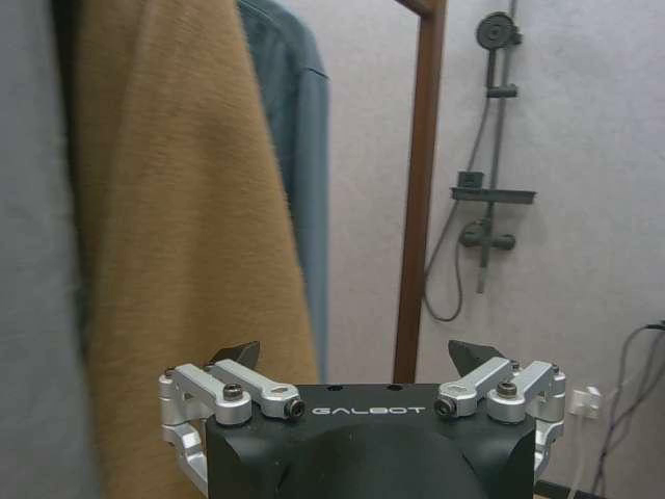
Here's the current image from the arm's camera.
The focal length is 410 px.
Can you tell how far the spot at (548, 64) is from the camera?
Roughly 1403 mm
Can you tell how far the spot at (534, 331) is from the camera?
Roughly 1492 mm
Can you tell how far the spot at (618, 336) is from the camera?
Roughly 1393 mm
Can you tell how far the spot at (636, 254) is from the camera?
Roughly 1355 mm
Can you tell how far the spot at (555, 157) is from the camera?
Roughly 1419 mm
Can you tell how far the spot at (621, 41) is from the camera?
Roughly 1319 mm
